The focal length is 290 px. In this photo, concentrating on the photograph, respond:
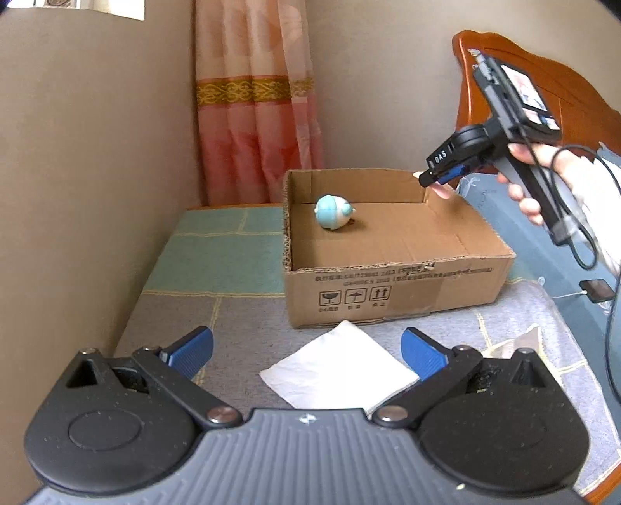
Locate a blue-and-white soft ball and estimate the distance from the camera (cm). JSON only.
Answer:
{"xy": [332, 211], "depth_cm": 37.8}

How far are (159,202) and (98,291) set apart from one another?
22.6 centimetres

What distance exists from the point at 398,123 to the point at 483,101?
14.88 inches

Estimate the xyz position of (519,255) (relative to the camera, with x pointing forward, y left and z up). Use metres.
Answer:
(0.693, -0.631, 0.018)

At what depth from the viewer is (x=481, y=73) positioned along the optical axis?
0.193 metres

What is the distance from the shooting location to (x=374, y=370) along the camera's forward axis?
235mm

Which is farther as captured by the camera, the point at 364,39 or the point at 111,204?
the point at 364,39

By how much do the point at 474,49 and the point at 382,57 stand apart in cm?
39.6

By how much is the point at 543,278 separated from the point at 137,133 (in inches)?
37.69

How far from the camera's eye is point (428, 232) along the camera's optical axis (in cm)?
40.5

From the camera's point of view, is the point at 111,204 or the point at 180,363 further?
the point at 111,204

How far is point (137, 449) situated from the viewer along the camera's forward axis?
4.2 cm

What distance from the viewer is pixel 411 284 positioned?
0.862 ft

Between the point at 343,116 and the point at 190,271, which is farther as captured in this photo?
the point at 343,116

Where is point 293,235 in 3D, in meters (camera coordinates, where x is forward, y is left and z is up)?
(0.395, 0.019, 0.035)

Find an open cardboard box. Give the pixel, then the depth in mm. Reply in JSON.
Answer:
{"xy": [396, 287], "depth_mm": 263}

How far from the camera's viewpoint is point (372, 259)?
353mm

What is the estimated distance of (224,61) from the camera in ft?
1.777

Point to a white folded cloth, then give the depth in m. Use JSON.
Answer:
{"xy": [337, 369], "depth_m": 0.237}

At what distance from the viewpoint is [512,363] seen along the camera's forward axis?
0.242 ft
